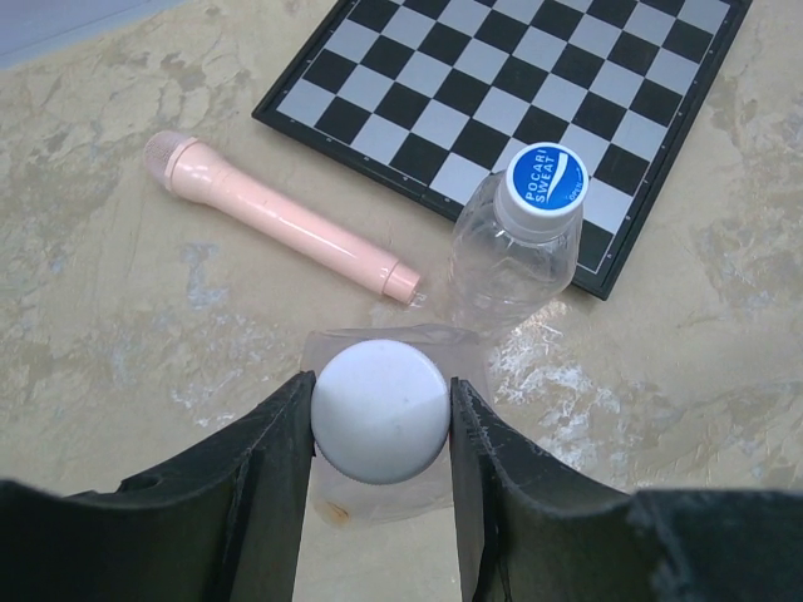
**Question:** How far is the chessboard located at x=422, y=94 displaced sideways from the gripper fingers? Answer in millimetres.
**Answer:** 21 mm right, roughly.

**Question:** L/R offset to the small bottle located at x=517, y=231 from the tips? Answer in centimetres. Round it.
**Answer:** Close to 5 cm right.

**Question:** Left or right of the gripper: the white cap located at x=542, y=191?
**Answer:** Right, I think.

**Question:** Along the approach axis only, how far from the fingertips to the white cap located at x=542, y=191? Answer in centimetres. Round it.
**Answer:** About 6 cm along the axis.

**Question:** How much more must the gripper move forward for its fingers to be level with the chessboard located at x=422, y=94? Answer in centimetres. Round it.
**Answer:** Around 32 cm to go.

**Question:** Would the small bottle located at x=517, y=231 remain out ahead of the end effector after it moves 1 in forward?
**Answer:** yes

